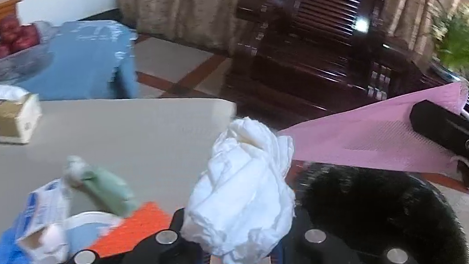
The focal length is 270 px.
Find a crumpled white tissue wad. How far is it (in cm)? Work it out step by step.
Position in the image: (246, 190)
Edge pixels: (201, 174), (293, 217)
Span in the image = √((293 - 201)² + (217 - 174)²) = 102 px
Actual span ≈ 3.5 cm
Distance from the camera = focal length × actual span / span in the image = 270 × 3.5 / 102 = 9.3 cm
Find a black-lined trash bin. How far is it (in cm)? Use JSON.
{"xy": [386, 221], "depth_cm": 43.6}
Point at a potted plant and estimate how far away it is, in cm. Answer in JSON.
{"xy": [461, 44], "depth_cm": 105.2}
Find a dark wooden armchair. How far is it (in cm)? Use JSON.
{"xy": [319, 35], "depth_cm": 161.7}
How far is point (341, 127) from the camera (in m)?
0.168
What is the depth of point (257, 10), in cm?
113.4
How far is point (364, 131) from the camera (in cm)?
15.5
